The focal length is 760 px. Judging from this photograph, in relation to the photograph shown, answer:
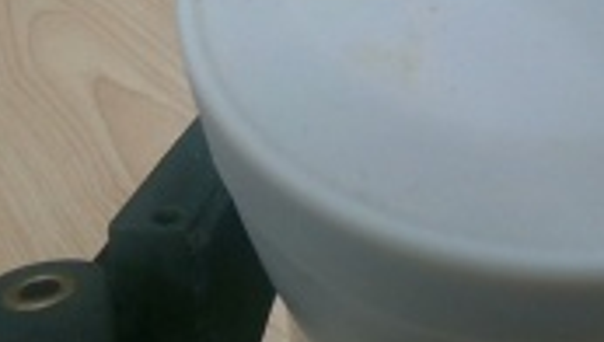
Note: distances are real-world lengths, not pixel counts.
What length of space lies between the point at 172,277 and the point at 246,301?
0.044 ft

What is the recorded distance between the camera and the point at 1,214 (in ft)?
0.769

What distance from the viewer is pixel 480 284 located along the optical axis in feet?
0.161

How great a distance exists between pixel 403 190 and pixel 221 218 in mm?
31

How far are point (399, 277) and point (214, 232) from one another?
29 mm

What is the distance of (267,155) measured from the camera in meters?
0.054

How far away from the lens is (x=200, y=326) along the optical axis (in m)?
0.077

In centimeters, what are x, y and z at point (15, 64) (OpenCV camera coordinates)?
(-9.3, -3.6, 26.9)

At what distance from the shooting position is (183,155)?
0.087 meters

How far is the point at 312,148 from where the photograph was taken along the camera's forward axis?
0.053 meters

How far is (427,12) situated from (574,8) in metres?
0.012

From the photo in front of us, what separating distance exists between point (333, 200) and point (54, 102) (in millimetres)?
222

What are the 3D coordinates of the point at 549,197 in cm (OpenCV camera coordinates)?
(1.6, 0.2, 4.9)

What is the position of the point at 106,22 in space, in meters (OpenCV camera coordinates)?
(-0.066, -0.052, 0.275)

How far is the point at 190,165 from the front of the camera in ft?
0.279

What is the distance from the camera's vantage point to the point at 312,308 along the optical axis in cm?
6.7

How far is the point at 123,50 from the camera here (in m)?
0.265

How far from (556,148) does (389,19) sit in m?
0.017
